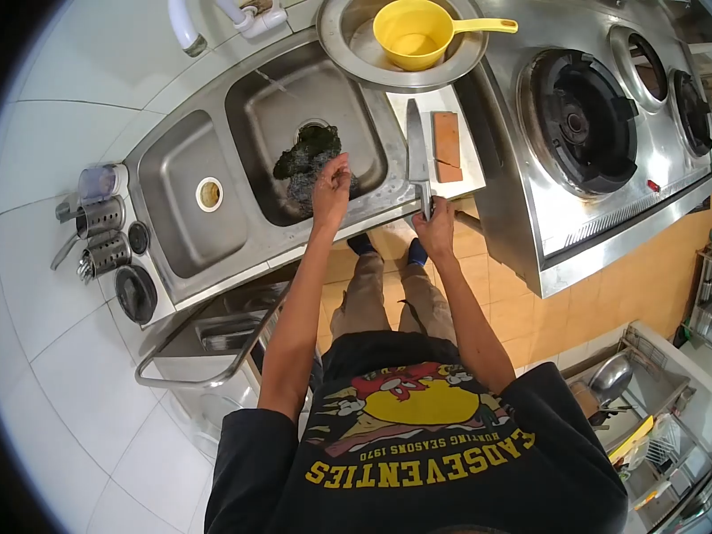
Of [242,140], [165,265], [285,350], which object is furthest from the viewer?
[165,265]

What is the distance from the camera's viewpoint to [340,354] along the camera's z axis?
0.543 metres

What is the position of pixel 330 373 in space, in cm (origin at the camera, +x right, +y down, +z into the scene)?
(-5.6, 21.2, 51.7)

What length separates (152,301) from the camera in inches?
26.20

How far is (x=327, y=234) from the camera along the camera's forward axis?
0.420m

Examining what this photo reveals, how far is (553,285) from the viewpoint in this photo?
51.2 cm

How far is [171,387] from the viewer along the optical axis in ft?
2.446

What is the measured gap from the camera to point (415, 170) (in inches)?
20.72

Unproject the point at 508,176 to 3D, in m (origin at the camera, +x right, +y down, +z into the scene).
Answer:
(0.322, -0.198, 0.498)

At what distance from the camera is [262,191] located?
2.075ft

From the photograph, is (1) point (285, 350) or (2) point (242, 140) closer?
(1) point (285, 350)

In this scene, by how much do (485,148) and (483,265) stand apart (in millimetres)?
870

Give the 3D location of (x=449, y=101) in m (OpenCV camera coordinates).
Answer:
(0.191, -0.363, 0.490)

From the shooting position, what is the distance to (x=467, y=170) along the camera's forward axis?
53.6 cm

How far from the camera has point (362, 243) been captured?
1.234 m

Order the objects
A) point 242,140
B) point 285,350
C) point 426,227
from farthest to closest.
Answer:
point 242,140 → point 426,227 → point 285,350

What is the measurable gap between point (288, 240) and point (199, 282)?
1.007 feet

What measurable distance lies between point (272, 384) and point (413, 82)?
51.9 centimetres

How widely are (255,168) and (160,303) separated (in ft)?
1.675

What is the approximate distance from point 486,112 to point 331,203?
392 millimetres

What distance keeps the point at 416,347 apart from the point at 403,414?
0.783ft

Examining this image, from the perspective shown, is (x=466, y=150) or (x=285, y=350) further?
(x=466, y=150)
